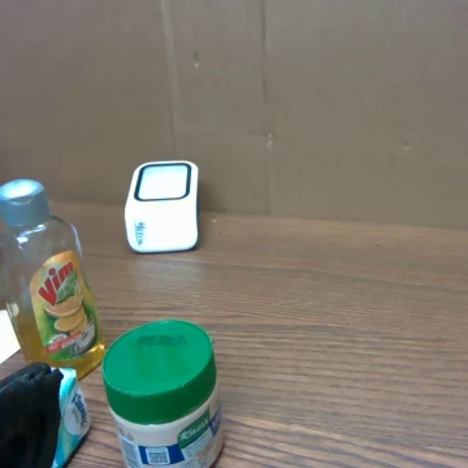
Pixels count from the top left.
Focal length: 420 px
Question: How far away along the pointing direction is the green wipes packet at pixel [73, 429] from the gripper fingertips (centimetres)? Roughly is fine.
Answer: 13 centimetres

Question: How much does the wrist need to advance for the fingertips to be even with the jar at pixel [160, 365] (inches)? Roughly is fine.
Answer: 5 inches

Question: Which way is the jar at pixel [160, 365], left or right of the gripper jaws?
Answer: left

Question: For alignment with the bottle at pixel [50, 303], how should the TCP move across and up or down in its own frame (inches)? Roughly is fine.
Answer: left: 7 inches and down: 4 inches

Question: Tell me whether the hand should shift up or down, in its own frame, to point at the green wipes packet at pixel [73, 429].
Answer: down

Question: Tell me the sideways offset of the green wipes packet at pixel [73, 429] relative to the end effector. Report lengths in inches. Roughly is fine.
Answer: left: 6 inches

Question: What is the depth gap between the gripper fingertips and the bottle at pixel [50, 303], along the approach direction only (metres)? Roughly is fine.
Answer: 0.19 metres

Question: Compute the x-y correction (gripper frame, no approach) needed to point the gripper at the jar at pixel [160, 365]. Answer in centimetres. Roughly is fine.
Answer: left: 7 centimetres and down: 10 centimetres

